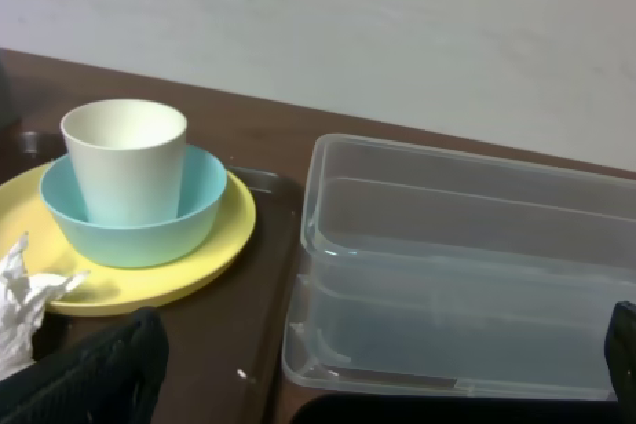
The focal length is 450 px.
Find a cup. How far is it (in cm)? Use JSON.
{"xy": [123, 132], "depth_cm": 31.5}
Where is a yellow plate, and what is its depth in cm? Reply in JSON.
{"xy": [116, 291], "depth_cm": 28.6}
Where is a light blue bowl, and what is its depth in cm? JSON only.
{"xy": [147, 245], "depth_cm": 29.1}
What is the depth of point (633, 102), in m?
0.588
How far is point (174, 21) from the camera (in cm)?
55.9
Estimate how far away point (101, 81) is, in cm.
55.1
